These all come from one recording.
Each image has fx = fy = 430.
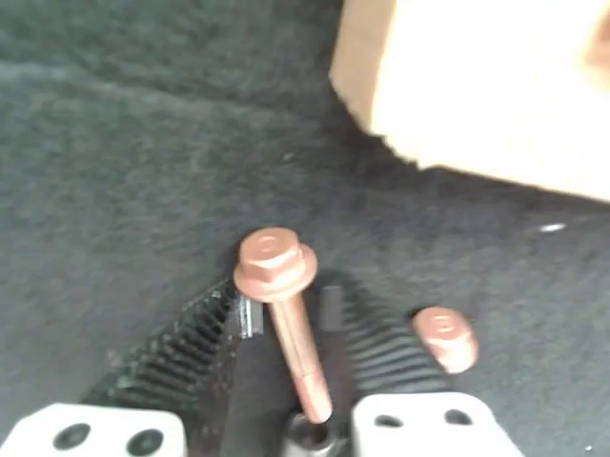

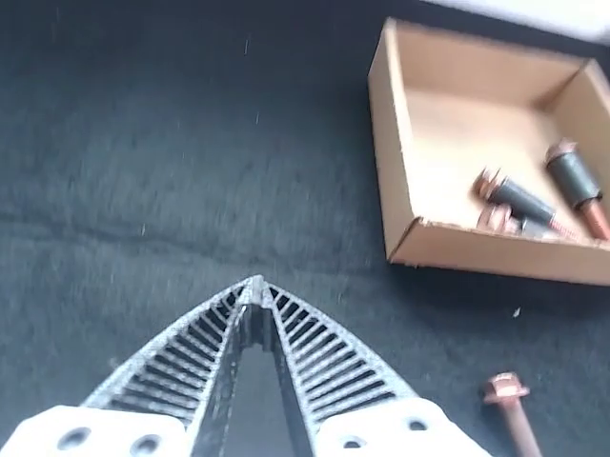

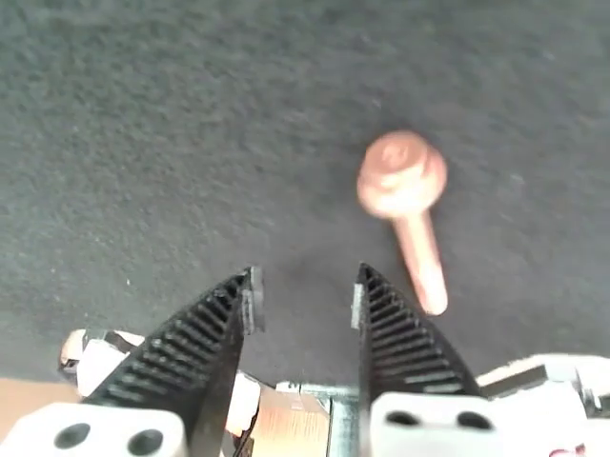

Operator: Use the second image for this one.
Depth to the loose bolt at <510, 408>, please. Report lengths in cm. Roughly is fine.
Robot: 19
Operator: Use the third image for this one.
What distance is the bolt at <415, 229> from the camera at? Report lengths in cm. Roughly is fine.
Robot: 12
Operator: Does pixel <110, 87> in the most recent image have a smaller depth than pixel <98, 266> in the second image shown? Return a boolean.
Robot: true
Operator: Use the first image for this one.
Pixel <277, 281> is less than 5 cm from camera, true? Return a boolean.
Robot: false
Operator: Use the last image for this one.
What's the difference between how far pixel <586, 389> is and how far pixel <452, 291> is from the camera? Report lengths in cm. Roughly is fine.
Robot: 2
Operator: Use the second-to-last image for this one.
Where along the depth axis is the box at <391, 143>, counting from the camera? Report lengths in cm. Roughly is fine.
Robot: 24
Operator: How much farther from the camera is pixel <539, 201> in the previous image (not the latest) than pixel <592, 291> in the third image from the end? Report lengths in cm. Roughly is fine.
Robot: 14
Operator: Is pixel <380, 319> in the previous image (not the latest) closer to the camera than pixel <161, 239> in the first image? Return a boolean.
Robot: false
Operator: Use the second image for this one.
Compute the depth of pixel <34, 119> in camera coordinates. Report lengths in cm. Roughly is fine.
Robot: 23
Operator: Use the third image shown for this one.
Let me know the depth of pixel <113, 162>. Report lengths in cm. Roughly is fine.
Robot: 13
